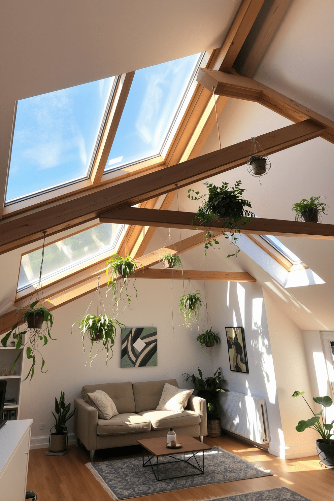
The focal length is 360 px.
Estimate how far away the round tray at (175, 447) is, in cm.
440.6
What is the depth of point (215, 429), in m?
6.398
